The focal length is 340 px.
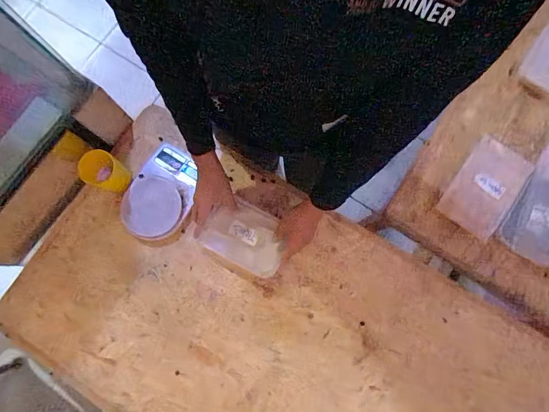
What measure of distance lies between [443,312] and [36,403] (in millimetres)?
1381

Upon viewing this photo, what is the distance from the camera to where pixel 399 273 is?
708mm

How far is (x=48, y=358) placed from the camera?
686mm

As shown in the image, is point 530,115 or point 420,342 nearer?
point 420,342

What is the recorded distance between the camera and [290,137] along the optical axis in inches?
22.97

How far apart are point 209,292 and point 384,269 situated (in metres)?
0.37

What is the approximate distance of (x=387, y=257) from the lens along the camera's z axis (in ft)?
2.34

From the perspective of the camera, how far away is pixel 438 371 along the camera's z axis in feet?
2.18

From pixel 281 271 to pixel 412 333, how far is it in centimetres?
29.3

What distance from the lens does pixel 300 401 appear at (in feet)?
2.18

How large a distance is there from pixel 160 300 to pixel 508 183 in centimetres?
77.0

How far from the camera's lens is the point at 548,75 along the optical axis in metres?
0.79

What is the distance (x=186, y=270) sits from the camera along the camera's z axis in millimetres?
707

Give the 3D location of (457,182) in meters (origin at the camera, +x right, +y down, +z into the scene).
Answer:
(0.391, -0.049, 0.716)

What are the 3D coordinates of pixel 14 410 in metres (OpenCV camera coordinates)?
(-0.885, 0.696, 1.141)

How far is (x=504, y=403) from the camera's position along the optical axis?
0.66 metres

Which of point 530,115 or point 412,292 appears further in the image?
point 530,115

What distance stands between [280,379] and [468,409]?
0.37 m

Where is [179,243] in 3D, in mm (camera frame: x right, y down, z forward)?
(-202, 80, 715)

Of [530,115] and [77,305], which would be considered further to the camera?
[530,115]

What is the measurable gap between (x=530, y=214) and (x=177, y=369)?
31.14 inches
